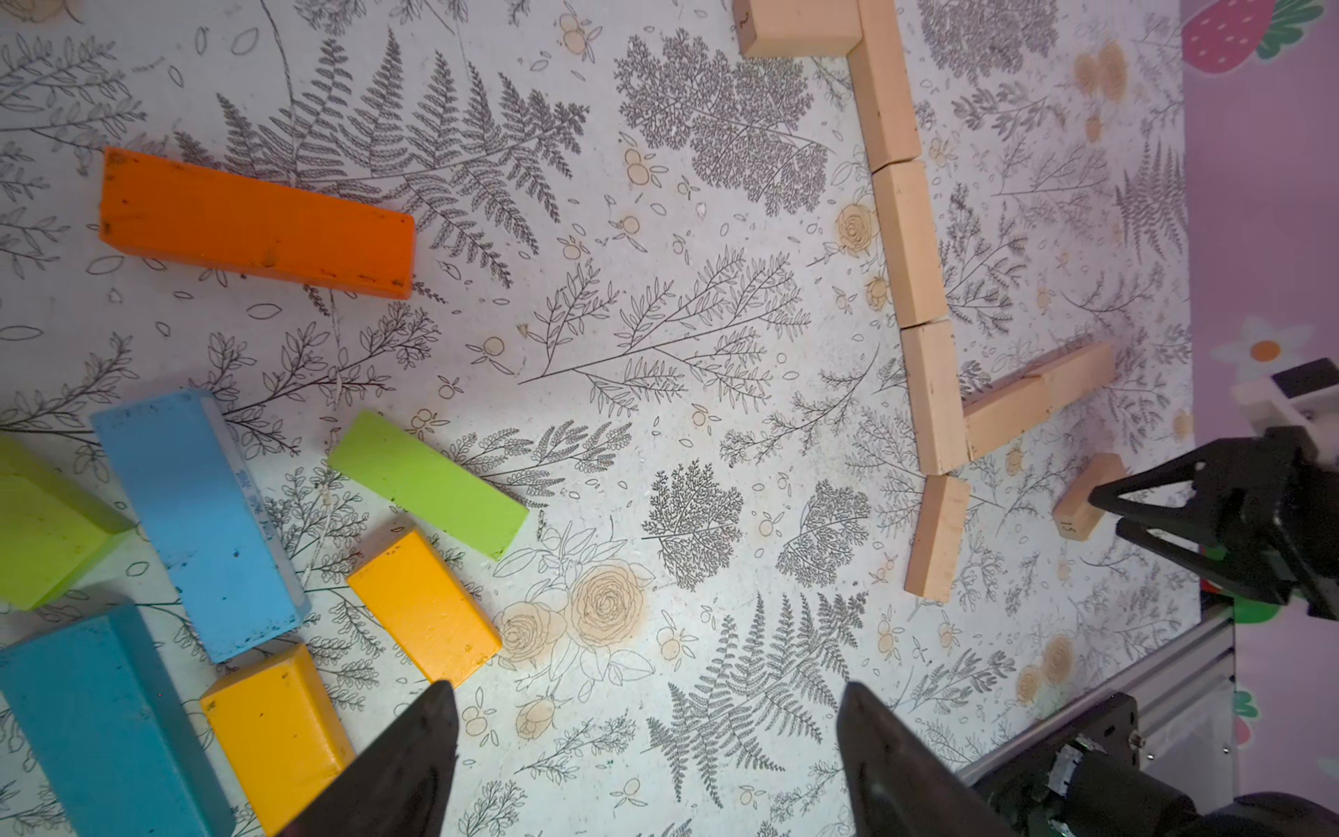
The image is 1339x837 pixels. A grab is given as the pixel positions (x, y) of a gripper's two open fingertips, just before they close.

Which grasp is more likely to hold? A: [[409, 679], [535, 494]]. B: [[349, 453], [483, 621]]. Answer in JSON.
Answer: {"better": "A", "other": "too_narrow"}

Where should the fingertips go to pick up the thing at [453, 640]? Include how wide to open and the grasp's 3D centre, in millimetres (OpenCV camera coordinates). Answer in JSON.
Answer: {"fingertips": [[358, 649], [488, 448]], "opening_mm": 89, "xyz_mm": [-94, 43, 195]}

